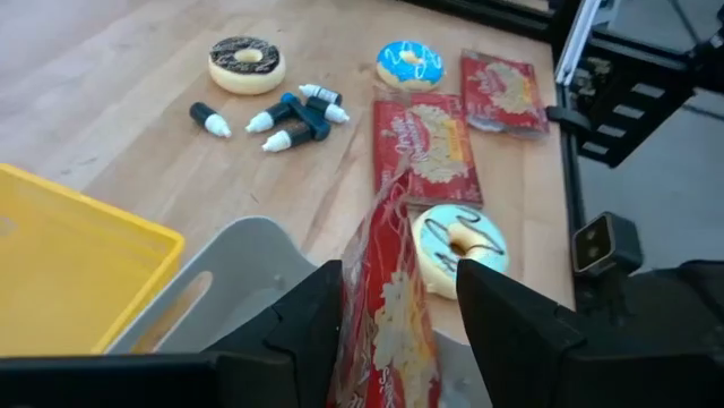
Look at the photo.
Measure the sideways offset of the grey tray seen at <215, 288> from the jaws. Report lengths in inches.

4.1 to the left

How far ahead of the fingertips is the grey tray seen at <215, 288>, measured along the gripper's pointing direction in inches? Leave out the unit.

3.9

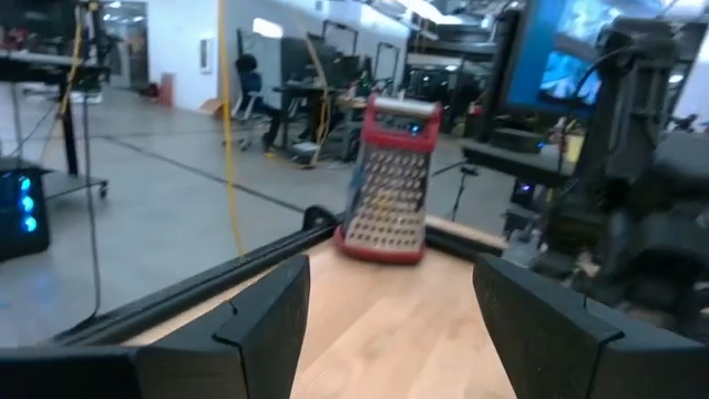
How far ahead of the fingertips is the red grater, measured along the gripper's pointing direction in inches? Leave out the unit.

17.2

